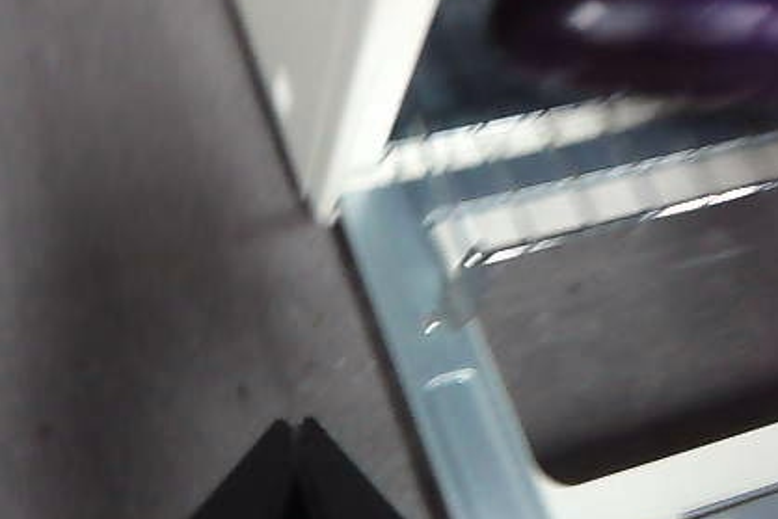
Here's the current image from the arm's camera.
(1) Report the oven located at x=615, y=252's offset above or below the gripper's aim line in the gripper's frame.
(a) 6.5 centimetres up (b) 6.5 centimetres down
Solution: (b) 6.5 centimetres down
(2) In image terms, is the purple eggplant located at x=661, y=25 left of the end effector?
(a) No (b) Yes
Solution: (a) No
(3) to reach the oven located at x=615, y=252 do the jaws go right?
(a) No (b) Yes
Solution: (b) Yes
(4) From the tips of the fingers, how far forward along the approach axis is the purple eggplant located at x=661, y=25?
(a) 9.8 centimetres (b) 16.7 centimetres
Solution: (b) 16.7 centimetres
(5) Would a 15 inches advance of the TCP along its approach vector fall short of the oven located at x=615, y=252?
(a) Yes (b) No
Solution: (b) No
